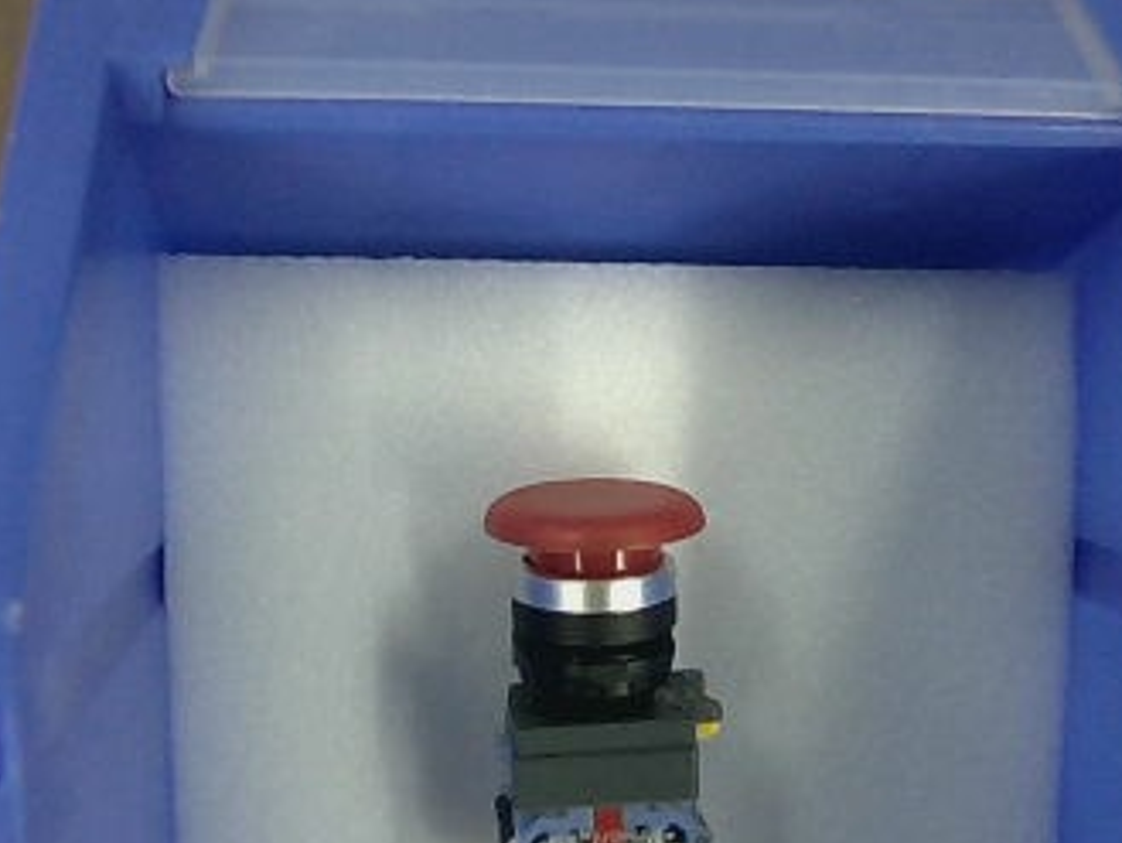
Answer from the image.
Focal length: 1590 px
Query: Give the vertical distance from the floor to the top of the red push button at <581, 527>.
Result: 66 mm
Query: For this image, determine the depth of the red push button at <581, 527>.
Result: 265 mm
